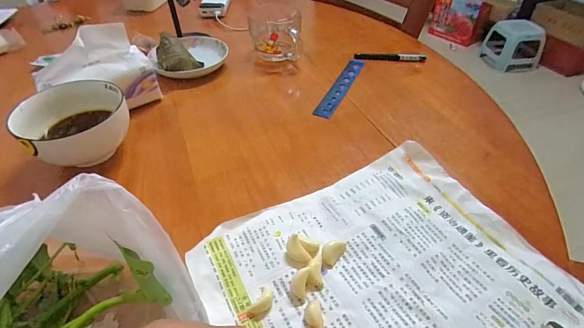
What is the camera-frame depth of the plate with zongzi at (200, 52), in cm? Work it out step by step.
Opposite edges: (152, 64), (228, 47)
Physical size across the line of sight: about 15.7 cm
Size in the image = sqrt((228 - 152)^2 + (64 - 47)^2) = 78 px
Focal length: about 340 px
Depth = focal length * physical size / size in the image = 340 * 15.7 / 78 = 68.4 cm
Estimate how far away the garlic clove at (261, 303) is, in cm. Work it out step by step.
Opposite edges: (271, 288), (249, 318)
Physical size across the line of sight: about 3.4 cm
Size in the image = sqrt((271 - 249)^2 + (318 - 288)^2) = 37 px
Depth = focal length * physical size / size in the image = 340 * 3.4 / 37 = 31.2 cm
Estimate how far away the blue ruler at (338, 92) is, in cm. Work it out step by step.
Opposite edges: (360, 60), (320, 117)
Physical size across the line of sight: about 13.1 cm
Size in the image = sqrt((360 - 320)^2 + (117 - 60)^2) = 70 px
Depth = focal length * physical size / size in the image = 340 * 13.1 / 70 = 63.6 cm
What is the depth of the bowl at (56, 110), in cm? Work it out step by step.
Opposite edges: (6, 122), (129, 122)
Physical size across the line of sight: about 17.4 cm
Size in the image = 129 - 6 = 123 px
Depth = focal length * physical size / size in the image = 340 * 17.4 / 123 = 48.1 cm
